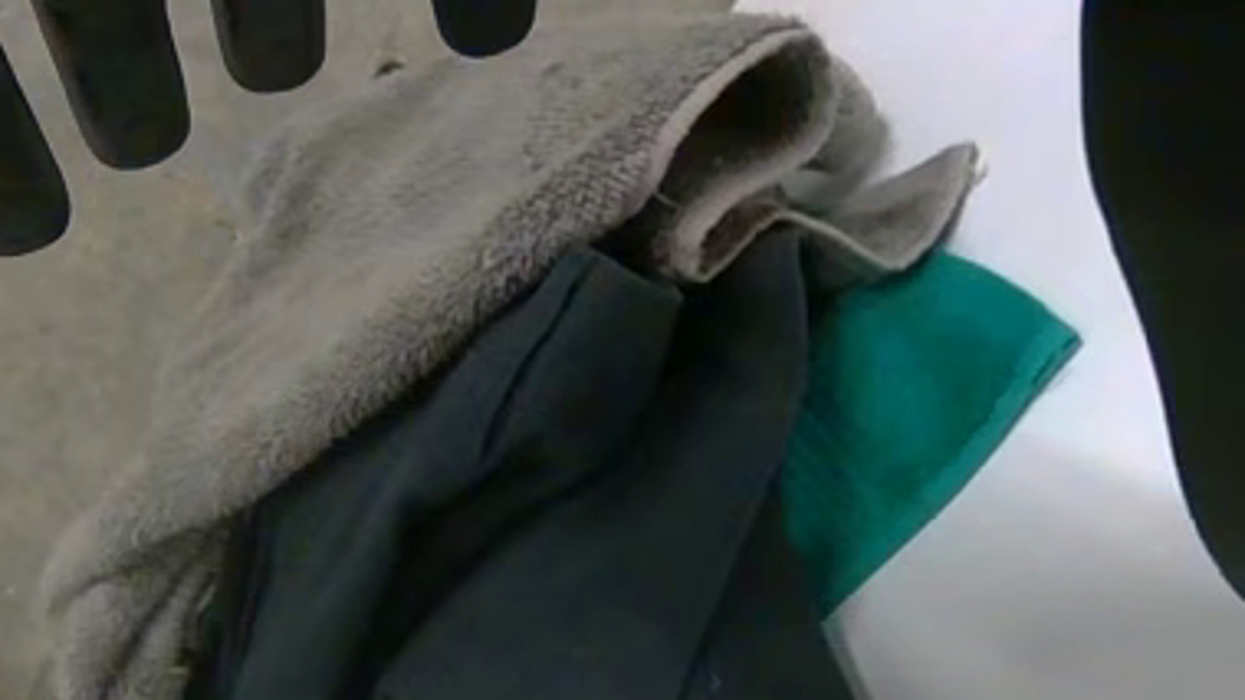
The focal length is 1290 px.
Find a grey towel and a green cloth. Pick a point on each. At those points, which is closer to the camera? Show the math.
Grey towel: pixel (422, 198), depth: about 38.4 cm
Green cloth: pixel (931, 356), depth: about 33.5 cm
Comparison: 33.5 < 38.4
Answer: green cloth
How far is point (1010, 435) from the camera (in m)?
0.310
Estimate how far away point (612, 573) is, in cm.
31.2
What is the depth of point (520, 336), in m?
0.301
